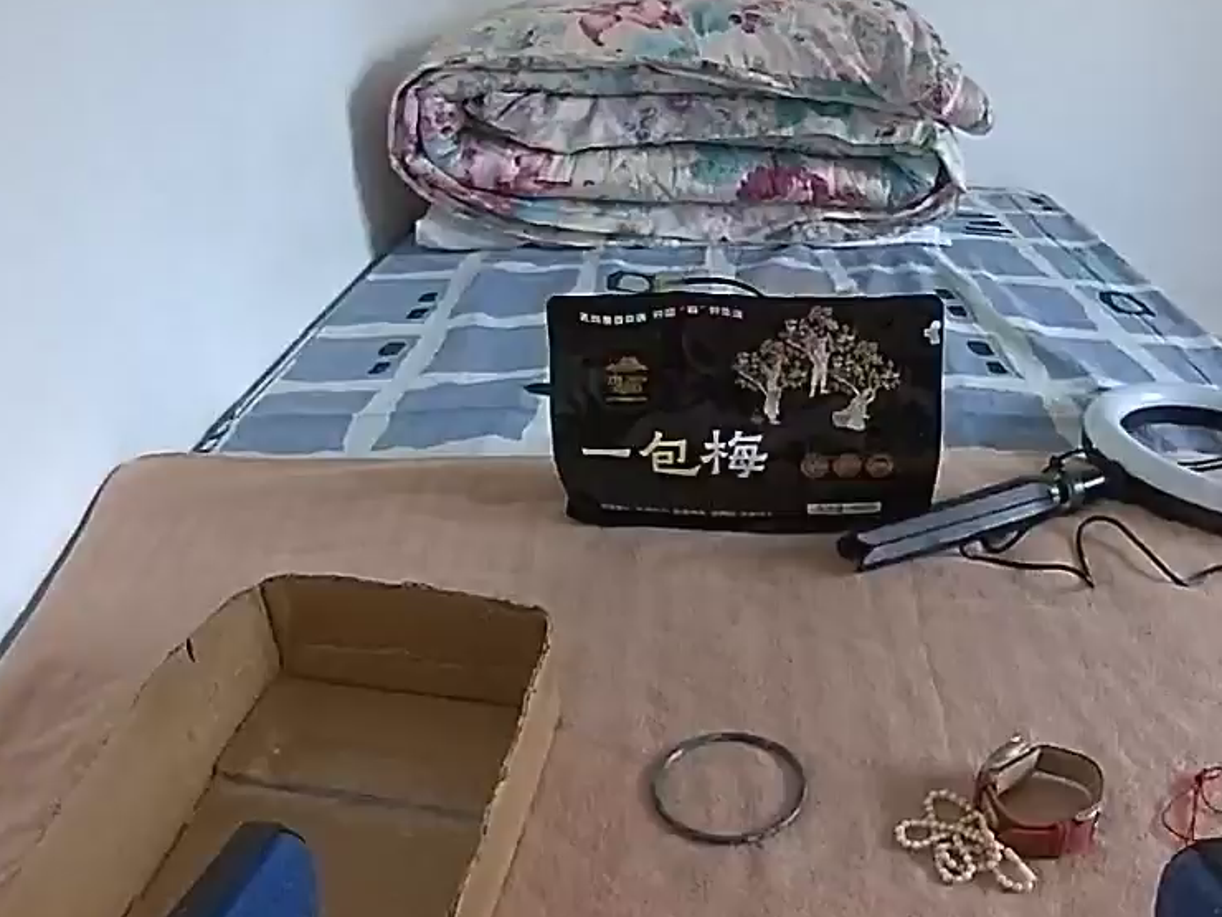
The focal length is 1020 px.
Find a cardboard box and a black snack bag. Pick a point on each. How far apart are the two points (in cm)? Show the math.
Cardboard box: at (369, 717), depth ≈ 47.8 cm
Black snack bag: at (689, 412), depth ≈ 61.0 cm
Difference in the image plane ≈ 22.6 cm
Depth difference = 61.0 − 47.8 = 13.2 cm
Total distance = √(difference in the image plane² + depth difference²) = √(22.6² + 13.2²) = 26.2 cm
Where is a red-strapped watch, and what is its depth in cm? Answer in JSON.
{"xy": [1037, 800], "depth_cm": 44.7}
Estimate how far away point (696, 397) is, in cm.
60.7
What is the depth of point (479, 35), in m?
1.092
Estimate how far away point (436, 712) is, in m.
0.484
